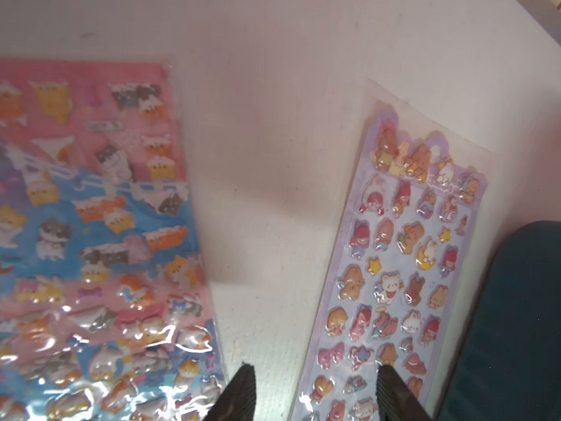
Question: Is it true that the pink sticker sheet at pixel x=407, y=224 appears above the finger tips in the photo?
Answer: Yes.

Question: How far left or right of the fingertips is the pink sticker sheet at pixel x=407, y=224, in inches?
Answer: It comes to 2.1in right.

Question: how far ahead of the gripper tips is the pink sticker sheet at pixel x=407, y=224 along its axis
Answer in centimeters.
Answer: About 7.5cm.

